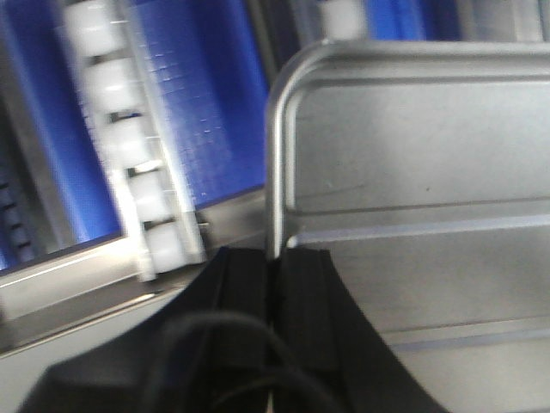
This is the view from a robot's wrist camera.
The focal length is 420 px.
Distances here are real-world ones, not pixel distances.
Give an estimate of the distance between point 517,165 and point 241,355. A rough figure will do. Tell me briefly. Around 108 mm, point to point.
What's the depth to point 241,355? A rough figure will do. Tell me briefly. It's about 76 mm away.
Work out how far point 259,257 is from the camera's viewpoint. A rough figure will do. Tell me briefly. Looks like 111 mm.
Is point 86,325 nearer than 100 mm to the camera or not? no
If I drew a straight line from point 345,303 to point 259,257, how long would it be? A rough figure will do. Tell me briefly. Just about 27 mm.
